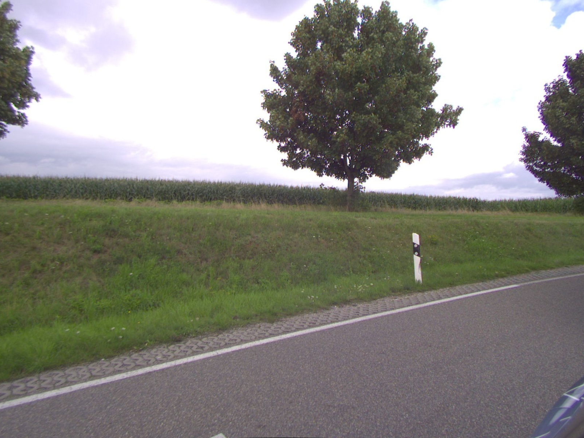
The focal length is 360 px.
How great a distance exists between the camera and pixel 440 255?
34.9ft

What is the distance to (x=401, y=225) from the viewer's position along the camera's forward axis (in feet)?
38.1

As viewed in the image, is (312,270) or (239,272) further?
(312,270)

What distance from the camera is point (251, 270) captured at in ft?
25.0

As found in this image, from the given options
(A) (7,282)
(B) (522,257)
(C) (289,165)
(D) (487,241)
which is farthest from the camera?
(C) (289,165)

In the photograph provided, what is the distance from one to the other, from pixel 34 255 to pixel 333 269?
584 cm

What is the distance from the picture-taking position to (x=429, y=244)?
11.2 metres

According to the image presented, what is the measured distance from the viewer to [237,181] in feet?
98.4

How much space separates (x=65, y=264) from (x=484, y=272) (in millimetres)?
8694

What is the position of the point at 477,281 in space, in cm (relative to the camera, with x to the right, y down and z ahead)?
(396, 129, 785)

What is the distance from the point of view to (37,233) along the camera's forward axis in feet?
21.5

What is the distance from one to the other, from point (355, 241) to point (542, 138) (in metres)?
25.3

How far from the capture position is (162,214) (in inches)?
326

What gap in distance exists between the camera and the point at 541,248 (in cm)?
1259

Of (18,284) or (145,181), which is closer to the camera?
(18,284)

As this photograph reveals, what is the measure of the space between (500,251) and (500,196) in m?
37.6

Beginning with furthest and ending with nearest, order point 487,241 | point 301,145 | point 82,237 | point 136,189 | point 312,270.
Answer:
point 136,189 → point 301,145 → point 487,241 → point 312,270 → point 82,237

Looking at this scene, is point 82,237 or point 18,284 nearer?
point 18,284

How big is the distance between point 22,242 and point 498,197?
2034 inches

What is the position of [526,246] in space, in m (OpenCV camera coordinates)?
(7.99, 0.90, 12.57)

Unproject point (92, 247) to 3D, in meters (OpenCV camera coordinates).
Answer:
(-3.74, 0.51, 6.70)

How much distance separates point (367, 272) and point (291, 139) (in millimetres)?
11538

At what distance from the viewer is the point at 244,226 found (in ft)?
29.3
